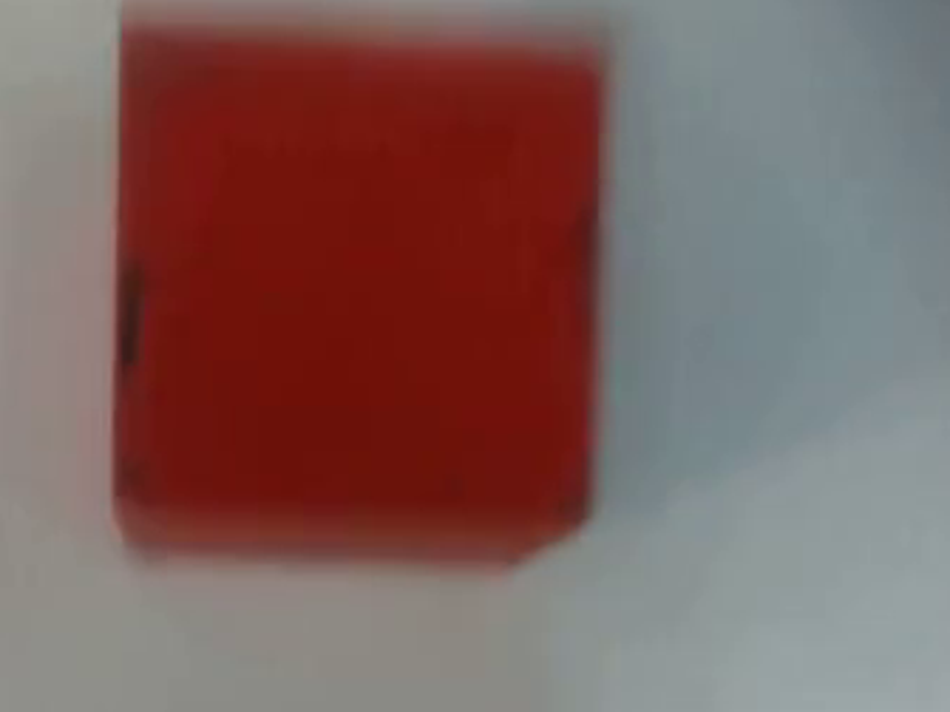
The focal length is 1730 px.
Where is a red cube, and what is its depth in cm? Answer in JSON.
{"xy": [358, 228], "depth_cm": 18.2}
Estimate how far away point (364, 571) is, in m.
0.230
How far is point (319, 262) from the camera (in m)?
0.182
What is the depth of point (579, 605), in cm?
23.3
